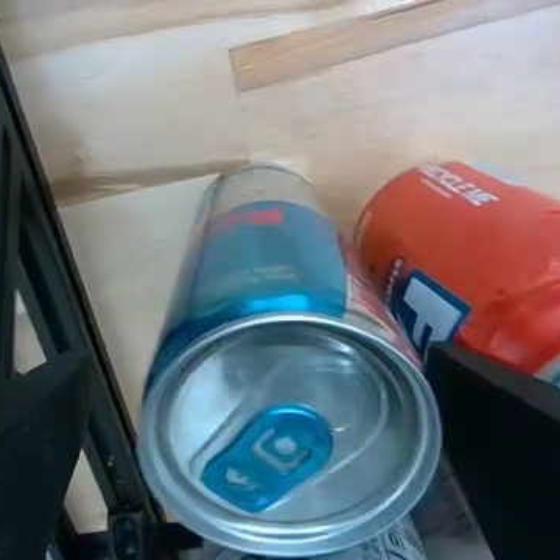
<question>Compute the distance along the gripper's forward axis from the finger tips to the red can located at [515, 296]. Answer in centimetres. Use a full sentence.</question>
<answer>In the pointing direction, the distance still to close between the jaws and the red can located at [515, 296] is 0.9 cm.</answer>
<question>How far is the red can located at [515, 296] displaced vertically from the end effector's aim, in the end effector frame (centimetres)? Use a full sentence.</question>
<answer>To bring the jaws onto the red can located at [515, 296] vertically in the wrist view, the gripper should travel 1.4 cm up.</answer>
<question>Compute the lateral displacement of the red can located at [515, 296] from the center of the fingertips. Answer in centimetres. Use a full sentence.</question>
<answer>Laterally, the red can located at [515, 296] lies away from the gripper tips by 6.0 cm right.</answer>
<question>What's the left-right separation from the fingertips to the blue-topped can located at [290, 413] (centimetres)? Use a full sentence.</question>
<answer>The left-right offset of the blue-topped can located at [290, 413] with respect to the end effector is 0.6 cm right.</answer>
